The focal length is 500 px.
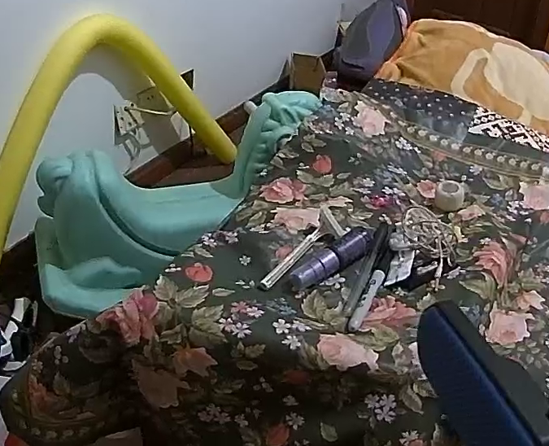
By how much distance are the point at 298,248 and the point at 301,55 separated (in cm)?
155.0

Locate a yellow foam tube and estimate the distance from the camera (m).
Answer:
(21,141), 0.854 m

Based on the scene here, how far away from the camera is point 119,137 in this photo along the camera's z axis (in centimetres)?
117.9

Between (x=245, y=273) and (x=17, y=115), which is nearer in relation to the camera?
(x=245, y=273)

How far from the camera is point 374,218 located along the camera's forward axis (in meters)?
0.535

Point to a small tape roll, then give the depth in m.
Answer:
(451, 195), 0.596 m

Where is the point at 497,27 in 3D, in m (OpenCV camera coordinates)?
(1.366, -1.108, 2.604)

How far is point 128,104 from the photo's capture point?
115.0 cm

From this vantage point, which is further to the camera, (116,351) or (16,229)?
(16,229)

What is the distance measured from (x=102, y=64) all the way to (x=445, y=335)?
3.484 ft

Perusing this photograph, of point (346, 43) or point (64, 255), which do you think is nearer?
point (64, 255)

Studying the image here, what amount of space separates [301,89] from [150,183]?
79.4 cm

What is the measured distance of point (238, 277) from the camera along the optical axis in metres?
0.458

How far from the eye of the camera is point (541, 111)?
76.7cm

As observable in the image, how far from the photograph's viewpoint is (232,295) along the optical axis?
1.394 ft

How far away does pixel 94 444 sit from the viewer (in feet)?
2.492

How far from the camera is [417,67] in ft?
2.694

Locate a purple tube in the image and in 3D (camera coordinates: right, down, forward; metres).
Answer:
(327, 258), at (0.049, 0.033, 0.458)

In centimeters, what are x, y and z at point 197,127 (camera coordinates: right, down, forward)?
(-21.1, -26.2, 134.1)

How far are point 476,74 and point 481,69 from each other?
0.069 ft

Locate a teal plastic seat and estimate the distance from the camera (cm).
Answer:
(126, 217), 87.3 cm
